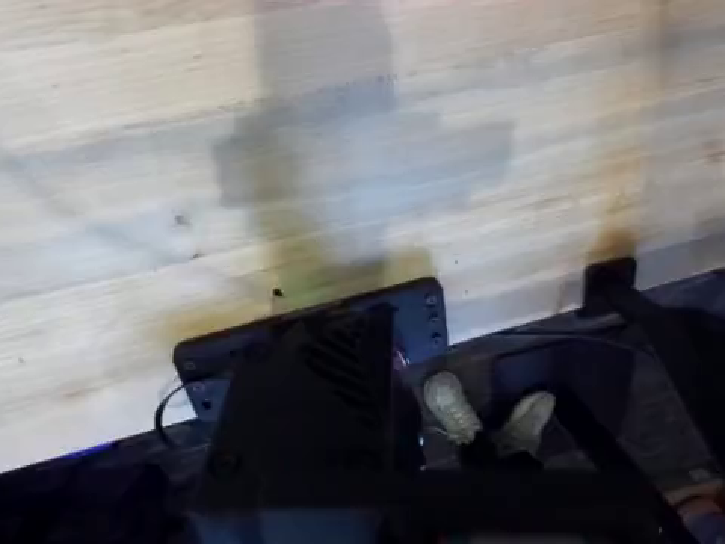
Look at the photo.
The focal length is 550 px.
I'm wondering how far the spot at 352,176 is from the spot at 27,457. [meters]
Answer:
About 0.314 m
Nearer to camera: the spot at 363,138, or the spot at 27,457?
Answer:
The spot at 363,138
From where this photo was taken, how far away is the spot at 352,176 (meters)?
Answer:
About 0.368 m
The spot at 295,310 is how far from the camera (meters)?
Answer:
About 0.406 m
